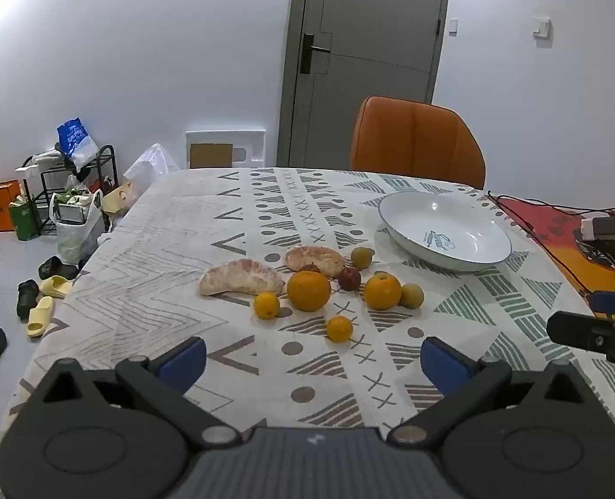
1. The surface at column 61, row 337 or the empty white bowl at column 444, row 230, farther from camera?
the empty white bowl at column 444, row 230
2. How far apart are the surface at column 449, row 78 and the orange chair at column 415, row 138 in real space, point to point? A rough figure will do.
about 1.0 m
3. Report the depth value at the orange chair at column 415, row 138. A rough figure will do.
about 0.9 m
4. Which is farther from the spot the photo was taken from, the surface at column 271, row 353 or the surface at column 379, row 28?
the surface at column 379, row 28
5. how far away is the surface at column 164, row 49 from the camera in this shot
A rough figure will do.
about 1.4 m
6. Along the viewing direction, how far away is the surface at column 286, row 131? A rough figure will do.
about 1.8 m
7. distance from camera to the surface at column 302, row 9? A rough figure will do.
about 1.4 m
